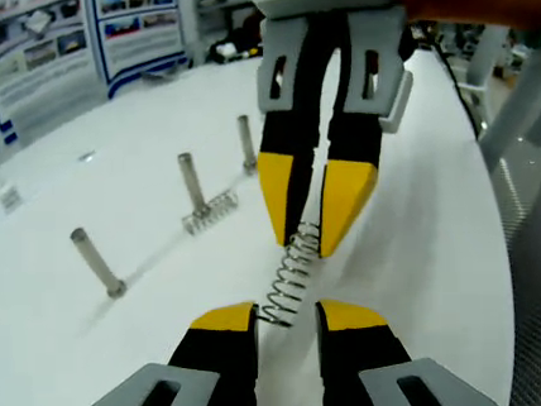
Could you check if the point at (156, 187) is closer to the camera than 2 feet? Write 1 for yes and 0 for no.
1
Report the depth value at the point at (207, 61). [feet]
Roughly 4.5 feet
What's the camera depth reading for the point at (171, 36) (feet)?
Roughly 7.0 feet
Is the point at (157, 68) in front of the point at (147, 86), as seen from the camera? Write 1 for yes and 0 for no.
0
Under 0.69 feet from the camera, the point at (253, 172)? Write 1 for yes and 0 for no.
0
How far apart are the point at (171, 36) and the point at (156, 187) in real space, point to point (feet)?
Roughly 8.6 feet
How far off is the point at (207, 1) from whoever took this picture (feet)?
Roughly 7.6 feet
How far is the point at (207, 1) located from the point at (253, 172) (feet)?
Roughly 10.1 feet
